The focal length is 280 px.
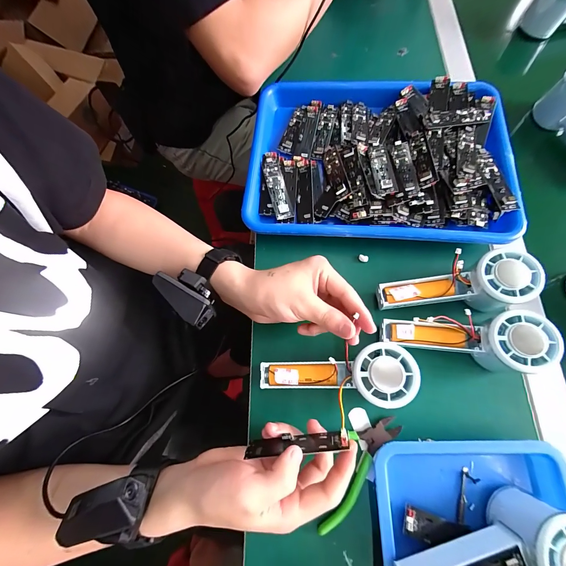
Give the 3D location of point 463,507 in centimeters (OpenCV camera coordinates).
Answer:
(17.1, 21.3, 26.2)

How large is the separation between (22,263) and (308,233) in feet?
0.94

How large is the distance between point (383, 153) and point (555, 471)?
0.38 meters

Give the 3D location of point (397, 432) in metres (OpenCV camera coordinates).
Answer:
(0.118, 0.155, 0.285)

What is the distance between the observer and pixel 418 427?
288mm

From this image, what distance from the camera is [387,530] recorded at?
240 mm

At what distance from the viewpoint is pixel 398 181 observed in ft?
1.12

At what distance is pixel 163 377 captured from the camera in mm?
358

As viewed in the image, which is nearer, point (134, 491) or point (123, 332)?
point (134, 491)

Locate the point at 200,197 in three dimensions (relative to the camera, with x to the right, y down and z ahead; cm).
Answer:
(-25.1, -25.9, 83.8)

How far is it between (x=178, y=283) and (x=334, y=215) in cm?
20.6

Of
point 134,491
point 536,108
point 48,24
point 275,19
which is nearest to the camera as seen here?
point 134,491

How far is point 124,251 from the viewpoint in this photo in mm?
348

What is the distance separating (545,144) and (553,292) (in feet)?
0.79

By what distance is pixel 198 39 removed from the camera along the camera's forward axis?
357mm

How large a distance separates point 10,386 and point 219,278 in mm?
187

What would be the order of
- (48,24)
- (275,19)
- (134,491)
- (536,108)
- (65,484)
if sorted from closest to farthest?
1. (134,491)
2. (65,484)
3. (275,19)
4. (536,108)
5. (48,24)

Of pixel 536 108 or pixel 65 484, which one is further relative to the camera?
pixel 536 108

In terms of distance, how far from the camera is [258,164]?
0.38 metres

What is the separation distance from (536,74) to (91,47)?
68.03 inches

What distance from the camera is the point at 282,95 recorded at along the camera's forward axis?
42.0 cm

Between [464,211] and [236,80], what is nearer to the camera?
[464,211]

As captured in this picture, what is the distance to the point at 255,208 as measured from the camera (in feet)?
1.20
